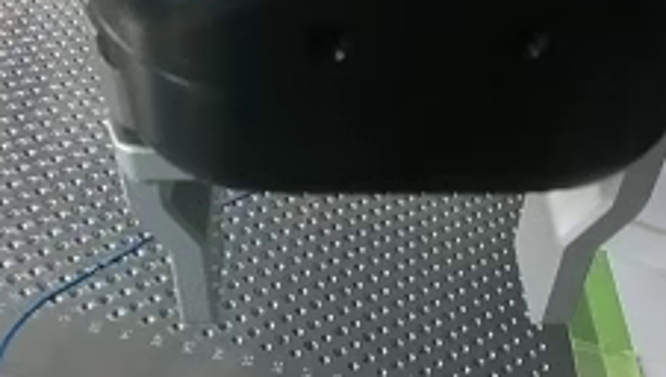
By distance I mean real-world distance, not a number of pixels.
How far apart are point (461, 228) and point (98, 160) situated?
0.295 metres

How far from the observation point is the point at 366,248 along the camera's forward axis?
0.688 metres

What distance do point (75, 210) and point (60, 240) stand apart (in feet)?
0.110

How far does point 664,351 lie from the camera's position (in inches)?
26.96

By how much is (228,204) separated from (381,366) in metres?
0.180

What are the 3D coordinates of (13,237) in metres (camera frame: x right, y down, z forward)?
(-0.217, 0.033, 0.601)

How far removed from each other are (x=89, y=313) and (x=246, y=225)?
149 millimetres

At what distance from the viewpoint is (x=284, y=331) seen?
0.597 metres

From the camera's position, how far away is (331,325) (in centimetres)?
61.3

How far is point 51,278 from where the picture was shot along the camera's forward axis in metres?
0.582

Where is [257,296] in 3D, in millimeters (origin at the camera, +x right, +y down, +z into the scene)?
(-52, 75, 618)

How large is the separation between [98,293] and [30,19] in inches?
13.51

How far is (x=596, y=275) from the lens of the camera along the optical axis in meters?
0.738

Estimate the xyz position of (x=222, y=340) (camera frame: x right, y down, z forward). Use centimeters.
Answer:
(-7.2, 9.9, 57.7)

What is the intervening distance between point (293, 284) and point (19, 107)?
26.8 centimetres

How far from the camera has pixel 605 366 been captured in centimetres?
65.4

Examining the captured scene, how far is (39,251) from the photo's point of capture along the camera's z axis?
59.8 cm

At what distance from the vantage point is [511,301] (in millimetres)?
682
